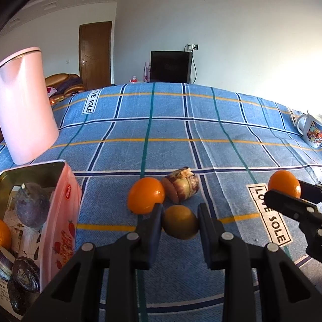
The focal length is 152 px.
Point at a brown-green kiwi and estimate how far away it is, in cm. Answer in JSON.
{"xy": [181, 225], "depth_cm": 9.9}
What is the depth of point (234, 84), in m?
1.179
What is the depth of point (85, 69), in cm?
266.7
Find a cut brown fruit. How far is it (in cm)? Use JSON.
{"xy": [182, 186], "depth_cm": 14.9}
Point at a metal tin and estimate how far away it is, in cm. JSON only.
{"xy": [65, 188], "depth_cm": 11.8}
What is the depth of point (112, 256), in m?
0.059
